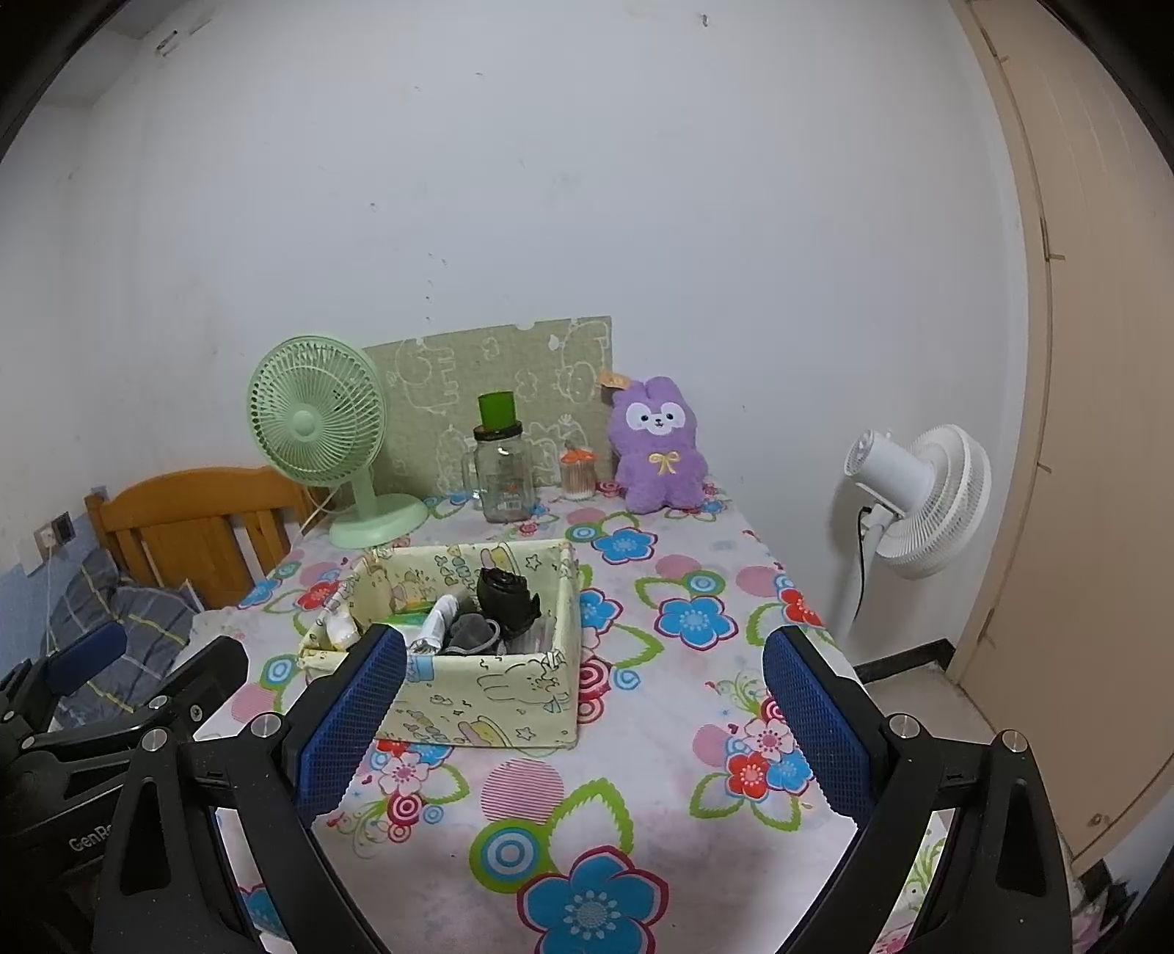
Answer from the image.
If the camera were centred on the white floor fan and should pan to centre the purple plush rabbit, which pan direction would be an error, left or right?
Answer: right
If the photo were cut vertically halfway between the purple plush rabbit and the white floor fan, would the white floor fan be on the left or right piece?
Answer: right
